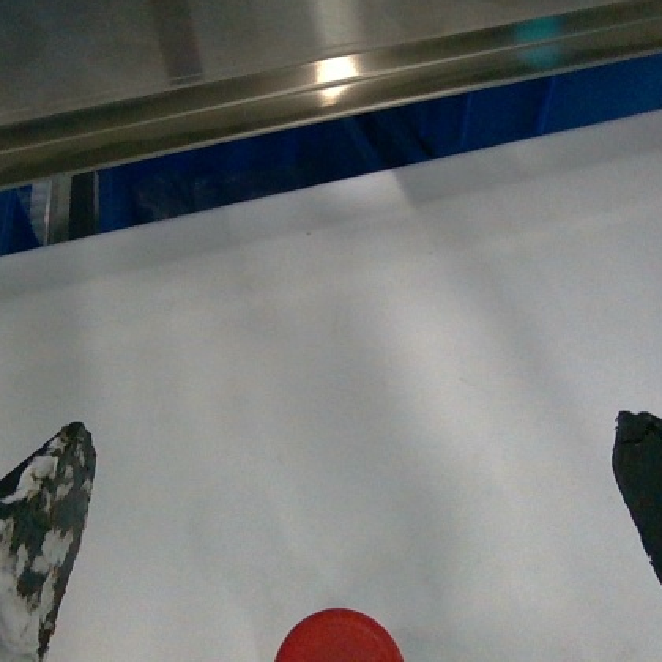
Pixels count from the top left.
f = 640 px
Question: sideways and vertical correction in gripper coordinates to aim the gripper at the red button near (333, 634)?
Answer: Move the gripper 0.001 m left and 0.099 m down.

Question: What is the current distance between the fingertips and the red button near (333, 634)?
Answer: My estimate: 0.103 m.

